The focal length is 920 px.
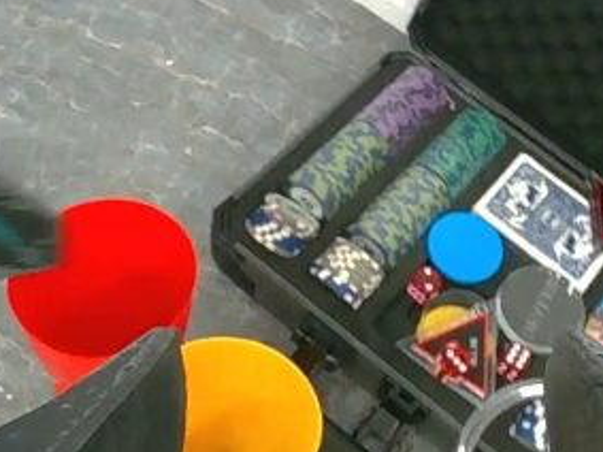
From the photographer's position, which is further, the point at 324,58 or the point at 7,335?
the point at 324,58

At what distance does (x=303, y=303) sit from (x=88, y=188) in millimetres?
180

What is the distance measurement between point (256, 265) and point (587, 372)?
455 mm

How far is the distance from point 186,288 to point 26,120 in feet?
0.92

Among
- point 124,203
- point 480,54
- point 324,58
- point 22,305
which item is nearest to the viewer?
point 22,305

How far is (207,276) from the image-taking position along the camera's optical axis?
0.61 meters

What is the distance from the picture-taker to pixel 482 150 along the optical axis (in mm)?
624

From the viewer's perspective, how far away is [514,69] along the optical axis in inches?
25.18

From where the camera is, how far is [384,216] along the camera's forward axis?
58.6 centimetres

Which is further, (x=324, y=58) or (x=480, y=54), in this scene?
(x=324, y=58)

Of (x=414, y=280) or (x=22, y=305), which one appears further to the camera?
(x=414, y=280)

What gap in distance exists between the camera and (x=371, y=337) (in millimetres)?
552

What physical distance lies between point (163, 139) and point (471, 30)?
23.1 centimetres

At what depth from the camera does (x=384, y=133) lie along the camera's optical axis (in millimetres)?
619

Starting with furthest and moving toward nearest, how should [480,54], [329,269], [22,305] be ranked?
1. [480,54]
2. [329,269]
3. [22,305]

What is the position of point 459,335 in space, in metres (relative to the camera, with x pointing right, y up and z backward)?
(0.098, -0.067, -0.560)

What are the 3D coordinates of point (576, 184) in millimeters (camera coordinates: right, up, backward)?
(190, 29, -622)

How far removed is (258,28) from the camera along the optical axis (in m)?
0.73

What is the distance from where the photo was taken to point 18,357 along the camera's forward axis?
0.57 m

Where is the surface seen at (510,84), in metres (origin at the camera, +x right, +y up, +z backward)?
(0.149, 0.100, -0.646)

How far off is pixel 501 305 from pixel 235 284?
0.573ft

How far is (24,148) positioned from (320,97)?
0.22 meters

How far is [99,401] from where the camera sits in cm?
11.0
